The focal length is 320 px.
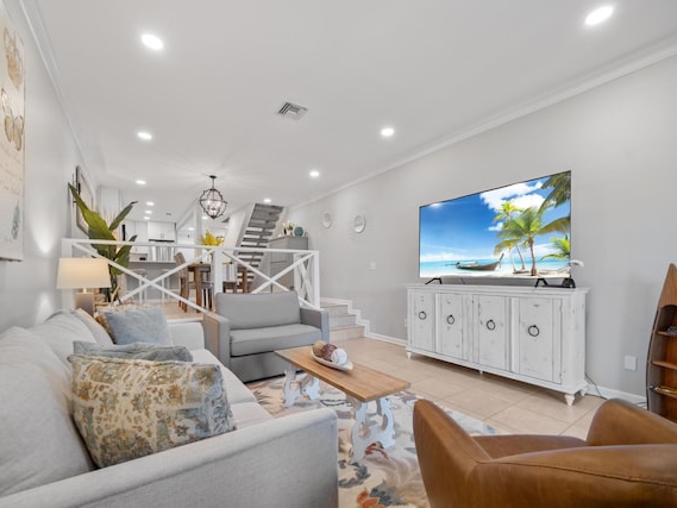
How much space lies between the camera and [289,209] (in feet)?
25.0

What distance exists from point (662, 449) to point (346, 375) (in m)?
1.50

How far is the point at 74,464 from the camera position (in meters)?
0.75

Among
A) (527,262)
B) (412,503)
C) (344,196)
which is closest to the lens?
(412,503)

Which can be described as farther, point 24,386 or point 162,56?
point 162,56

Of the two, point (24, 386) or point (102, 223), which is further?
point (102, 223)

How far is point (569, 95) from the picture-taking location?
2.82 m

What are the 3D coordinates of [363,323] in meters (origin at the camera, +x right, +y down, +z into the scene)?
(0.40, 1.11, 5.16)

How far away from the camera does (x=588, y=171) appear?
2.73 metres

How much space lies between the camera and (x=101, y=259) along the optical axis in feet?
8.14

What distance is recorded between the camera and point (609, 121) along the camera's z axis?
2610mm

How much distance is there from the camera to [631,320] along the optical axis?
2.45 meters

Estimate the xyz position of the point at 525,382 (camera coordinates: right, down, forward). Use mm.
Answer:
(1635, 1125, 2809)

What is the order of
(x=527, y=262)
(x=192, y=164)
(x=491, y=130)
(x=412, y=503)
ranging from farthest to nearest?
(x=192, y=164) → (x=491, y=130) → (x=527, y=262) → (x=412, y=503)

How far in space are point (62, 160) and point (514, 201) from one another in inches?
164

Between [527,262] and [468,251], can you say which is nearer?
[527,262]

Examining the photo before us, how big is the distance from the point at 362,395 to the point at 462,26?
7.77ft

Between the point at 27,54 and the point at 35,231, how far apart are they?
1.10 m

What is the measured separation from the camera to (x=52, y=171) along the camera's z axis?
2.54m

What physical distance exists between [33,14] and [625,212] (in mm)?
4321

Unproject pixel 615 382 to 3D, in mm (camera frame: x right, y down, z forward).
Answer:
(2188, 1015, 2535)

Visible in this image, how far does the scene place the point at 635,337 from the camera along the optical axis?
2.44m

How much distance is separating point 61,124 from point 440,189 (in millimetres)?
3932
